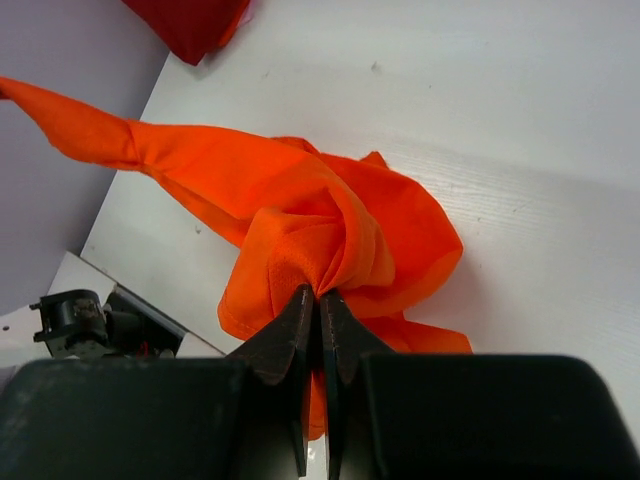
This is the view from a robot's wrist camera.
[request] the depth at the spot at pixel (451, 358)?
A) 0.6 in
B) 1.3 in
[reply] B
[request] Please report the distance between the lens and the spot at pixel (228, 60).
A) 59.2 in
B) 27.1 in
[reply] B
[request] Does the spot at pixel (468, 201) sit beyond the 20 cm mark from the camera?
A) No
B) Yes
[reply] B
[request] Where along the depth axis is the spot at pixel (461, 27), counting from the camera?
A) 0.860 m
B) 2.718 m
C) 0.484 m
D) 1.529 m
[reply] C
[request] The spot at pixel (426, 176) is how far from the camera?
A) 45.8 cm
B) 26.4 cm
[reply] A
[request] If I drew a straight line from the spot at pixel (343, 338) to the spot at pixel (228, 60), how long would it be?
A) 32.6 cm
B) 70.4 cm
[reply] B
